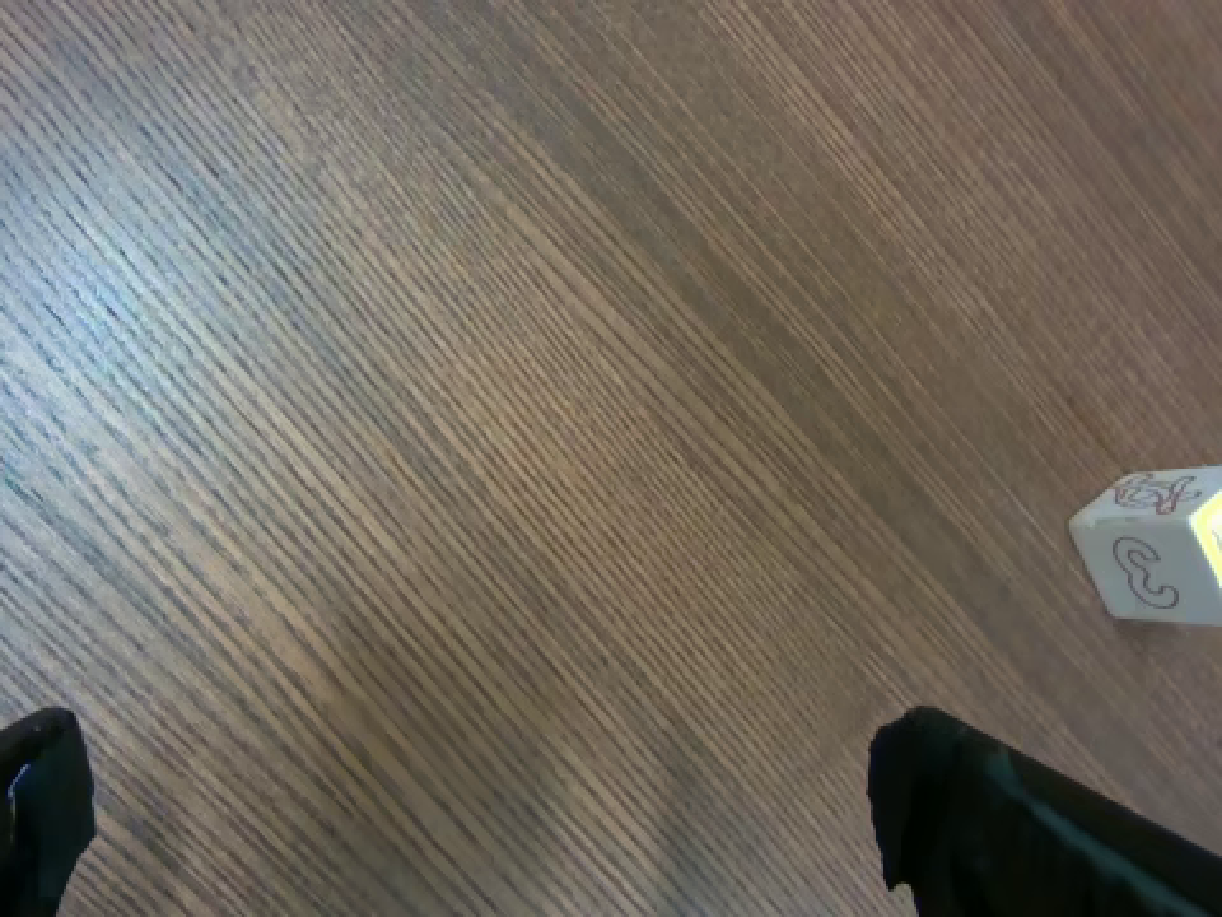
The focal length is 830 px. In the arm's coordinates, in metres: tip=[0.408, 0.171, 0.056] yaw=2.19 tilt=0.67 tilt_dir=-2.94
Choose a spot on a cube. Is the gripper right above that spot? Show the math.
Cube: pixel (1182, 536)
Where the gripper would land: (383, 682)
Offset right in the image ≈ 0.186 m
Offset up in the image ≈ 0.032 m
Image right, in the arm's axes = (cos(yaw), sin(yaw)) = (cos(2.19), sin(2.19)) = (-0.580, 0.814)
Image up, in the arm's axes = (-sin(yaw), cos(yaw)) = (-0.814, -0.580)
Move = offset right * image right + offset up * image up = 0.186 * (-0.580, 0.814) + 0.032 * (-0.814, -0.580) = (-0.134, 0.133) m
Goal = tip + move = (0.408, 0.171) + (-0.134, 0.133) = (0.274, 0.304) m
Distance to move = sqrt((-0.134)^2 + 0.133^2) = 0.189 m
Lined up (within 0.02 m)? 0.189 >= 0.02, so no
